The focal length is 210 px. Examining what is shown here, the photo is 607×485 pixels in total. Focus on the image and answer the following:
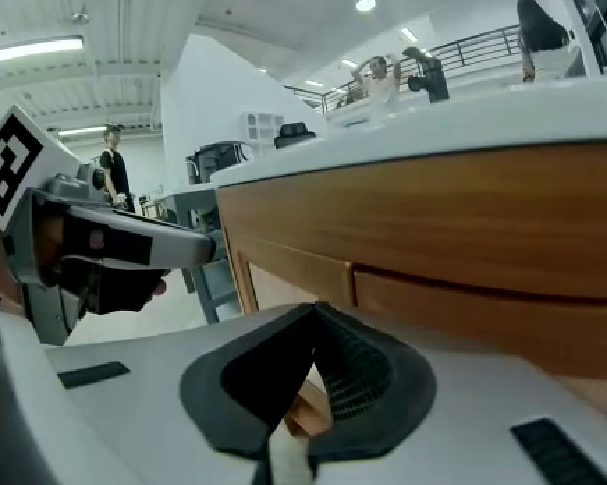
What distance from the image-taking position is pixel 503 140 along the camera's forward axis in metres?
0.060

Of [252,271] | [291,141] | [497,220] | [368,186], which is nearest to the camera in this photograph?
[497,220]

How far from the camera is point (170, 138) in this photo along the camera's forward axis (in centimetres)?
242.4

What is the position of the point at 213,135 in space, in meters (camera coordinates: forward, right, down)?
(3.065, -1.538, -1.719)

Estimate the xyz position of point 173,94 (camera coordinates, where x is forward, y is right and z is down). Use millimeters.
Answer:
(2261, -1929, -2014)

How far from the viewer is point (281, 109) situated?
159.90 inches

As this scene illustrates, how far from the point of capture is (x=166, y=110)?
2279 mm

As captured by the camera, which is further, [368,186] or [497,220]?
[368,186]

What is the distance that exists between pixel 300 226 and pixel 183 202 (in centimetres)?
88.1

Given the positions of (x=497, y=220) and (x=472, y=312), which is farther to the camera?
(x=472, y=312)

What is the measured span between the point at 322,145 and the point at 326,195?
3.8 centimetres

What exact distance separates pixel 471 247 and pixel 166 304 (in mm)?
1843

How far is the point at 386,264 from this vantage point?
13.5cm

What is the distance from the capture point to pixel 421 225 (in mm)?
107

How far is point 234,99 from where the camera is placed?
3.229 metres

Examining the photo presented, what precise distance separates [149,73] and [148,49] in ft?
1.452

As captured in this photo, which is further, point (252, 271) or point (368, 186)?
point (252, 271)

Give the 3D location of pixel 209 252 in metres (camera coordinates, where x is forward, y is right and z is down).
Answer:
(0.155, -0.071, 0.009)

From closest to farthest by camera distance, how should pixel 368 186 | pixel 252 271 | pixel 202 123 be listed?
1. pixel 368 186
2. pixel 252 271
3. pixel 202 123

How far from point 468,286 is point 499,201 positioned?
0.051m

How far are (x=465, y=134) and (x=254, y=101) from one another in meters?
4.560

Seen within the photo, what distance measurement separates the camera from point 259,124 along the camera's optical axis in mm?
3721

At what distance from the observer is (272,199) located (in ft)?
0.707
